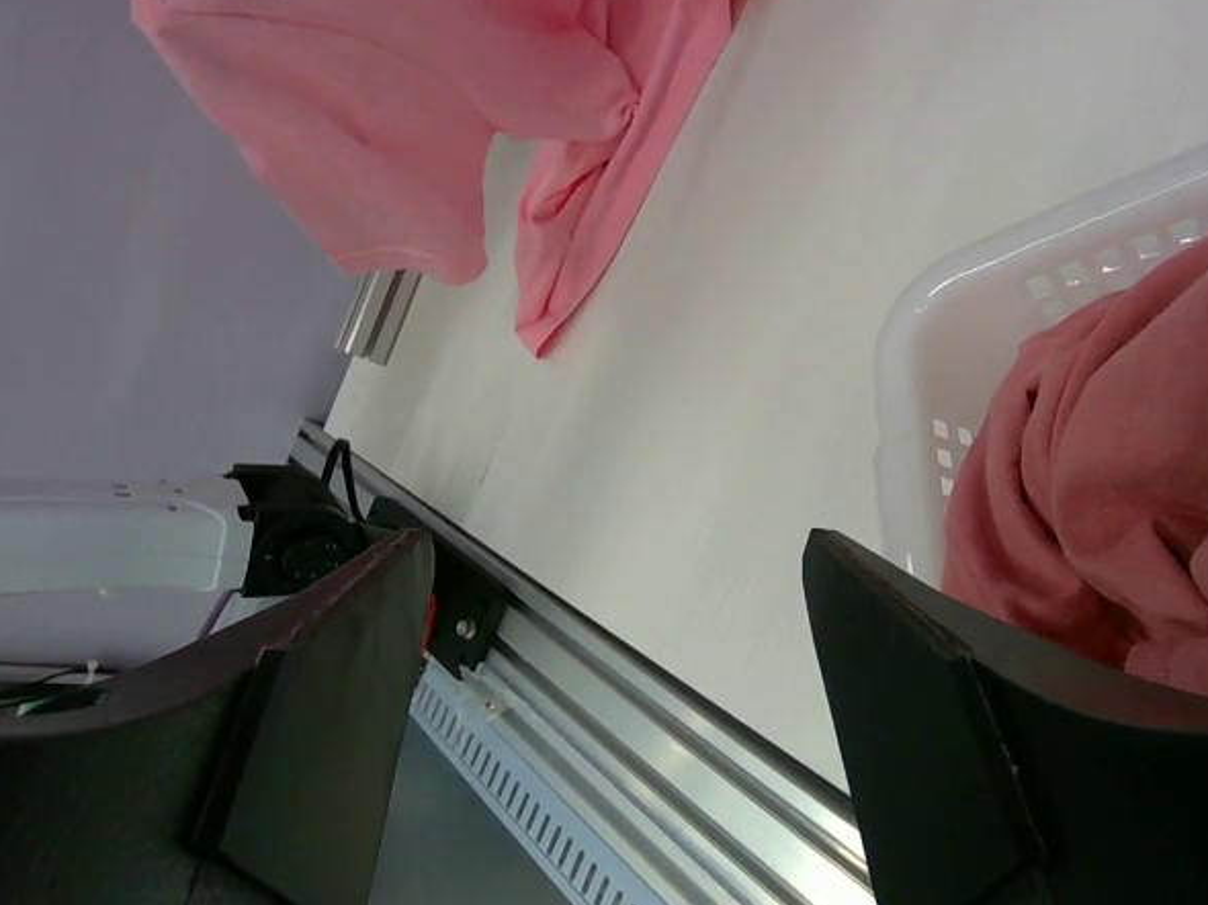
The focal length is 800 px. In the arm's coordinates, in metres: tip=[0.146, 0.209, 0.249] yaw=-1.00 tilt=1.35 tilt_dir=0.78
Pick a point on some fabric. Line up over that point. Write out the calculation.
Fabric: pixel (1110, 510)
Spot straight below the gripper: (1041, 660)
Gap right in the image ≈ 0.064 m
Gap up in the image ≈ 0.012 m
Image right, in the arm's axes = (cos(yaw), sin(yaw)) = (cos(-1.00), sin(-1.00)) = (0.540, -0.841)
Image up, in the arm's axes = (-sin(yaw), cos(yaw)) = (0.841, 0.540)
Move = gap right · image right + gap up · image up = 0.064 · (0.540, -0.841) + 0.012 · (0.841, 0.540) = (0.045, -0.047) m
New position = tip + move = (0.146, 0.209) + (0.045, -0.047) = (0.191, 0.162) m
Distance to move = √(0.045² + (-0.047)²) = 0.065 m
Lined up to begin with (within 0.02 m)? 0.065 ≥ 0.02, so no
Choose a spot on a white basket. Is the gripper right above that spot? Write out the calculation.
White basket: pixel (955, 328)
Spot straight below the gripper: (1041, 660)
Gap right in the image ≈ 0.021 m (measured in the arm's xy plane; from this camera angle, the point appears left of the landing spot)
Gap up in the image ≈ 0.099 m
Image right, in the arm's axes = (cos(yaw), sin(yaw)) = (cos(-1.00), sin(-1.00)) = (0.540, -0.841)
Image up, in the arm's axes = (-sin(yaw), cos(yaw)) = (0.841, 0.540)
Move = gap right · image right + gap up · image up = 0.021 · (0.540, -0.841) + 0.099 · (0.841, 0.540) = (0.095, 0.036) m
New position = tip + move = (0.146, 0.209) + (0.095, 0.036) = (0.241, 0.245) m
Distance to move = √(0.095² + 0.036²) = 0.102 m
Lined up (within 0.02 m)? 0.102 ≥ 0.02, so no
